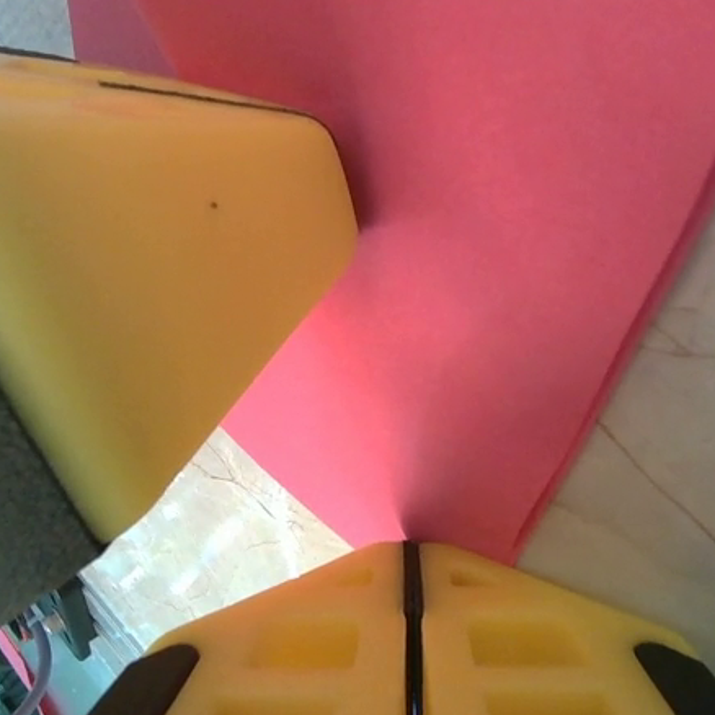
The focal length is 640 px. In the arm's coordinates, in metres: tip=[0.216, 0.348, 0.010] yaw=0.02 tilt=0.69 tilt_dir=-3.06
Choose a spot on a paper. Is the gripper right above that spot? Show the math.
Paper: pixel (544, 185)
Going straight down, the gripper lands at: (425, 565)
Offset right in the image ≈ 0.015 m
Offset up in the image ≈ 0.059 m
Image right, in the arm's axes = (cos(yaw), sin(yaw)) = (cos(0.02), sin(0.02)) = (1.000, 0.020)
Image up, in the arm's axes = (-sin(yaw), cos(yaw)) = (-0.020, 1.000)
Move = offset right * image right + offset up * image up = 0.015 * (1.000, 0.020) + 0.059 * (-0.020, 1.000) = (0.014, 0.059) m
Target = tip + move = (0.216, 0.348) + (0.014, 0.059) = (0.230, 0.407) m
Distance to move = sqrt(0.014^2 + 0.059^2) = 0.061 m
Lined up (within 0.02 m)? 0.061 >= 0.02, so no
